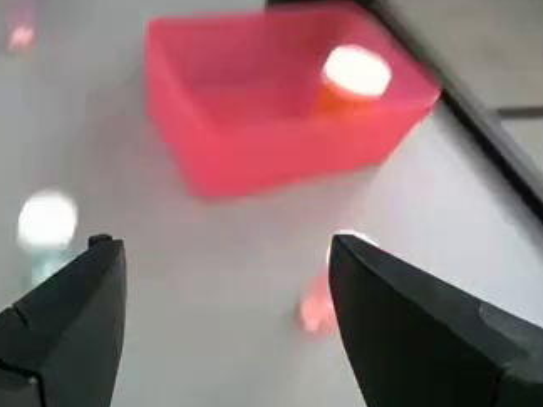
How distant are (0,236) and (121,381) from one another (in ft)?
0.365

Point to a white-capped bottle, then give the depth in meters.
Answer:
(47, 230), 0.236 meters

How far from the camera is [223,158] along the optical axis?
0.324 metres

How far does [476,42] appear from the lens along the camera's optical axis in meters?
2.428

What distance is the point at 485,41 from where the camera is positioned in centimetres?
245.6

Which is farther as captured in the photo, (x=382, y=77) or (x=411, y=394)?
(x=382, y=77)

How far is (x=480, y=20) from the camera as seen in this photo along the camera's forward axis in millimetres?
2582

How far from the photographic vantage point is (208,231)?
0.340 m

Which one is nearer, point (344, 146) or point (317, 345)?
point (317, 345)

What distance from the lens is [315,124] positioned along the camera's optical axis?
33.6cm

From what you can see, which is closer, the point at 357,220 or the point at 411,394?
the point at 411,394

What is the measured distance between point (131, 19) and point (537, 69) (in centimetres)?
230.4

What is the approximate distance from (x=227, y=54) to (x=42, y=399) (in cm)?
37.7

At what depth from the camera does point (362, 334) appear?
0.311ft

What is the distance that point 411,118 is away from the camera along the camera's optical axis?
15.11 inches

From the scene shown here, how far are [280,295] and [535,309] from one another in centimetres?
16.3

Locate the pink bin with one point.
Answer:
(285, 92)

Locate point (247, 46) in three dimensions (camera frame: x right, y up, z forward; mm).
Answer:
(-19, 122, 414)

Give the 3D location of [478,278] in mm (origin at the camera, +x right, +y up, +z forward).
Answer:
(129, -47, 371)
